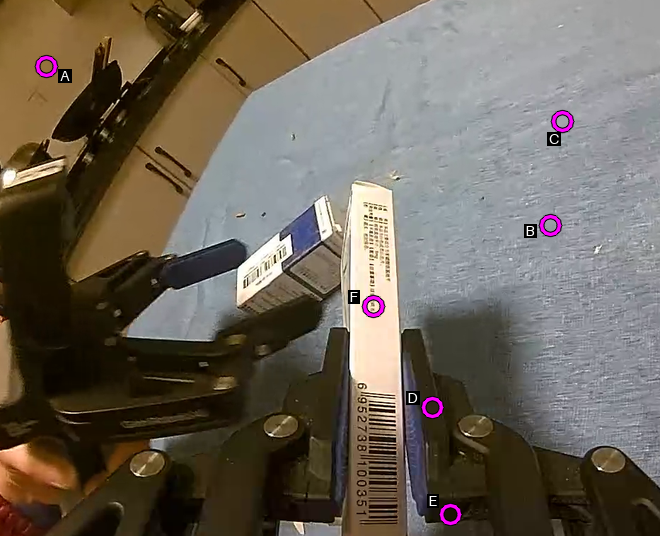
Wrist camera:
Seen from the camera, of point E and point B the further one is point B.
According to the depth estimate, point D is 86 mm from the camera.
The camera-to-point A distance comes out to 1271 mm.
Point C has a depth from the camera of 200 mm.
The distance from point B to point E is 152 mm.
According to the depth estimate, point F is 118 mm from the camera.
